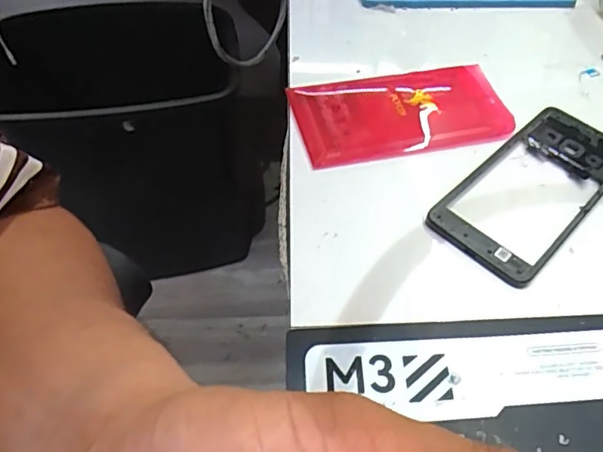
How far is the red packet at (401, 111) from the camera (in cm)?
41.2
